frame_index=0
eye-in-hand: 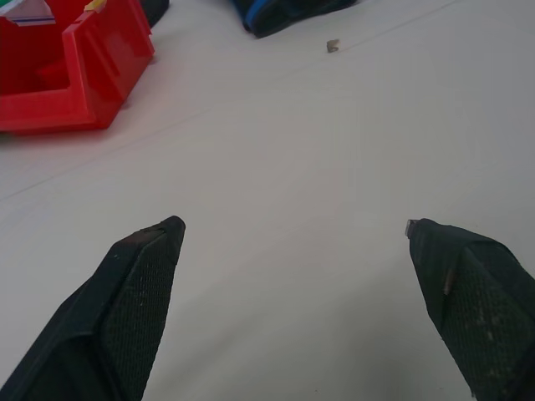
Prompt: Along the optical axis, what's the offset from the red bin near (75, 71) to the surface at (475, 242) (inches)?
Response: -6.8

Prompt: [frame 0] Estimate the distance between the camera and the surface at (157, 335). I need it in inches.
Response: 3.1

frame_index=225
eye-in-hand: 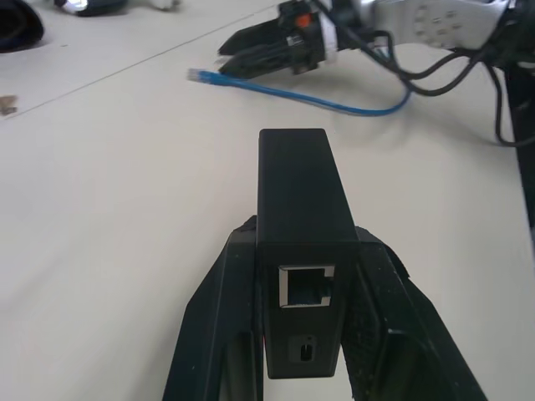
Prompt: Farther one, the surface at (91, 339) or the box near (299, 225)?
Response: surface at (91, 339)

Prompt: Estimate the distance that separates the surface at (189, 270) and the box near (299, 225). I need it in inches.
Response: 4.9

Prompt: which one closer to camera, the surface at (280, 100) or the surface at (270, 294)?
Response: surface at (270, 294)

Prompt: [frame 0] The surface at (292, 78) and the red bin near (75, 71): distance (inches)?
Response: 6.8

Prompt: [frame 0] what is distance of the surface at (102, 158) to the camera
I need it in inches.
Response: 10.3

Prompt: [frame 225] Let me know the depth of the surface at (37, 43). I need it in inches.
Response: 12.4

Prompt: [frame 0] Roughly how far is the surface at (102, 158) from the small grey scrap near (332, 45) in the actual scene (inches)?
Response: 9.2

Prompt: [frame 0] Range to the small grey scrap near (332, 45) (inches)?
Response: 12.4

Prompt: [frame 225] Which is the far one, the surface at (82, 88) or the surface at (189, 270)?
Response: surface at (82, 88)

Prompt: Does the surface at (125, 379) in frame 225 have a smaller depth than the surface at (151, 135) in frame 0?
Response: Yes

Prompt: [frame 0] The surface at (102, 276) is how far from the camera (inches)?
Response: 2.6

